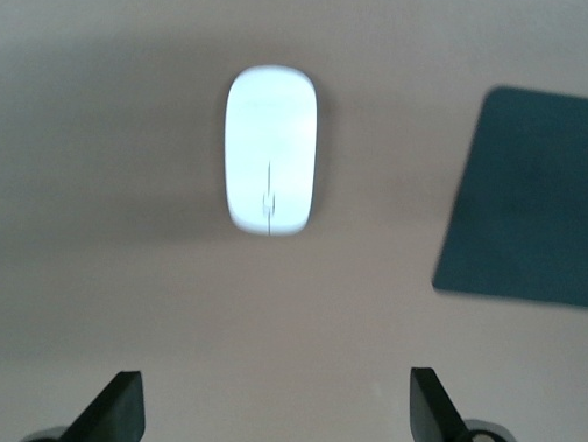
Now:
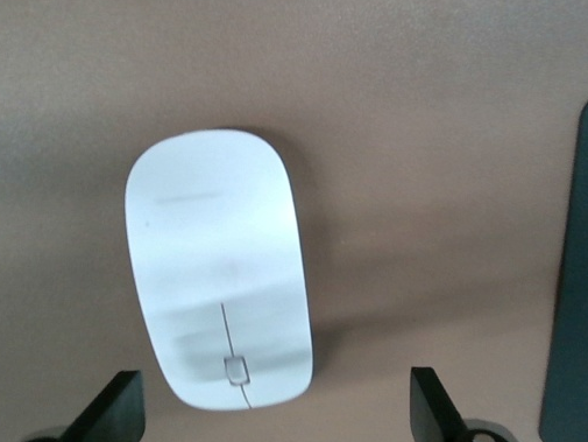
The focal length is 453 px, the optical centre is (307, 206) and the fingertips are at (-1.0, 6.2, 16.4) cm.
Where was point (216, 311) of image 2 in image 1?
[265, 166]
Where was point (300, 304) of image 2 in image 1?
[310, 175]
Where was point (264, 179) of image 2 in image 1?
[304, 103]
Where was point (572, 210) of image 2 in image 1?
[471, 155]
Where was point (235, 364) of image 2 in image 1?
[268, 200]
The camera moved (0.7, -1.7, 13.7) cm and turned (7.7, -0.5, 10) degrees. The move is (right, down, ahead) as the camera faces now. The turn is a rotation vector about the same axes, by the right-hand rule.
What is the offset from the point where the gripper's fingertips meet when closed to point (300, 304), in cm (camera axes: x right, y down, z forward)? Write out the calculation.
Match in image 1: (310, 175)
Lens distortion: small
Without the rotation = (310, 175) rotated by (-7.7, 0.5, -10) degrees = (314, 235)
Shift in y = 235 - 304 = -69 px
Pixels from centre = 235 - 206 = 29 px
Depth = (focal length * move down - pixels from centre * move ahead) / shift = (453 * (-1.7) - 29 * 13.7) / (-69) = (-770.1 - 397.3) / (-69) = -1167.4 / (-69) = 16.9 cm
Right of the camera = (x - centre x) * depth / focal length = (300 - 307) * 16.9 / 453 = -0.3 cm
Down from the camera = (y - centre y) * depth / focal length = (304 - 206) * 16.9 / 453 = 3.7 cm
From the fingertips = (right, down, depth) - fingertips = (-0.3, 3.7, 16.9) - (-1.0, 6.2, 16.4) = (0.7, -2.5, 0.5) cm
If I closed now, would that point be between the fingertips? no
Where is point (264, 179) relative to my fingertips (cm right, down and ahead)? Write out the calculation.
Match in image 1: (304, 103)
Lens distortion: small
Without the rotation = (304, 103) rotated by (-7.7, 0.5, -10) degrees = (296, 167)
Shift in x = 296 - 264 = 32 px
Pixels from centre = 296 - 307 = -11 px
Depth = (focal length * move right - pixels from centre * move ahead) / shift = (453 * 0.7 - (-11) * 13.7) / 32 = (317.1 - (-150.7)) / 32 = 467.8 / 32 = 14.6 cm
Right of the camera = (x - centre x) * depth / focal length = (264 - 307) * 14.6 / 453 = -1.4 cm
Down from the camera = (y - centre y) * depth / focal length = (179 - 206) * 14.6 / 453 = -0.9 cm
From the fingertips = (right, down, depth) - fingertips = (-1.4, -0.9, 14.6) - (-1.0, 6.2, 16.4) = (-0.4, -7.1, -1.8) cm
If I closed now, would that point be between the fingertips? no
